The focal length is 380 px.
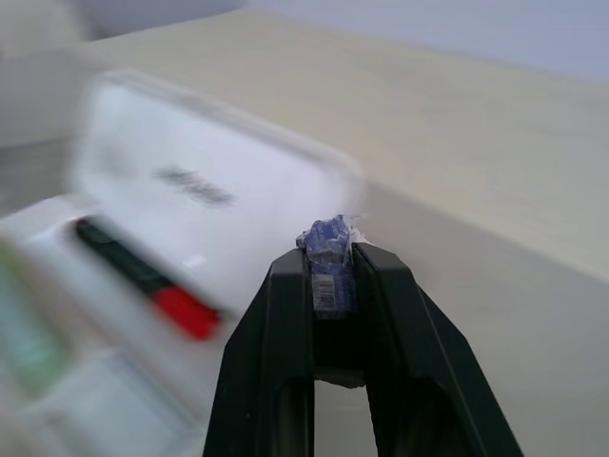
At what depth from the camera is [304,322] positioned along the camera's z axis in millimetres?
63

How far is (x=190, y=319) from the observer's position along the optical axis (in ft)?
0.676

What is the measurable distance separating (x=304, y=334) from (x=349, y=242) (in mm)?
36

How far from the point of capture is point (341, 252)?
0.294 ft

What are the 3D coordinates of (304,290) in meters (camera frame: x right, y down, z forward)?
(0.001, 0.012, 0.069)

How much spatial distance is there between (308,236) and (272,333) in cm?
3.5

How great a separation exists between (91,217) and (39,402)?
126mm

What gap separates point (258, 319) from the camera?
0.219 feet

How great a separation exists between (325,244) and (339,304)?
1.7 centimetres

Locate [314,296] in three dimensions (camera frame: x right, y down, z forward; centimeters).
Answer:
(0.3, 1.5, 8.1)

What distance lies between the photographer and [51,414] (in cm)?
18.0

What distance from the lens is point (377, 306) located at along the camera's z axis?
6.8 cm

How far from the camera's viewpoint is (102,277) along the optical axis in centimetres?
24.3

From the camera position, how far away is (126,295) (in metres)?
0.230

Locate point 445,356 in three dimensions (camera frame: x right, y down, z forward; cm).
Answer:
(2.4, 2.1, 6.1)

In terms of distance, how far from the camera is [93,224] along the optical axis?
0.261 meters
